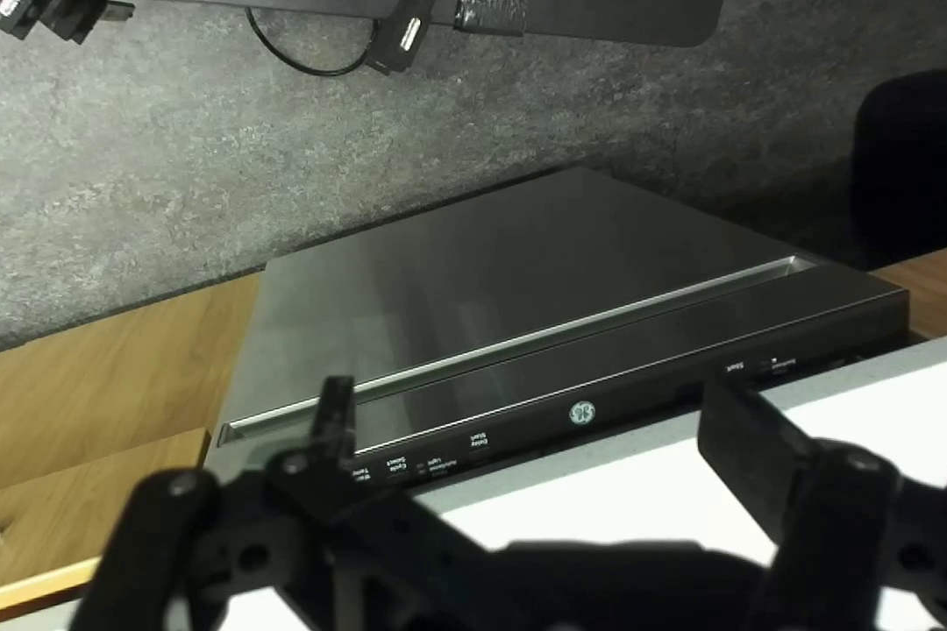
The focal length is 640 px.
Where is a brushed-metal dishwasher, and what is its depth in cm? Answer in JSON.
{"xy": [503, 271], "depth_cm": 75.6}
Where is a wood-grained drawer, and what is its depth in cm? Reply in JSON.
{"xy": [48, 521], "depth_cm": 54.4}
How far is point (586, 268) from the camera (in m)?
0.696
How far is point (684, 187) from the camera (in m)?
1.298
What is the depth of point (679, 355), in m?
0.492
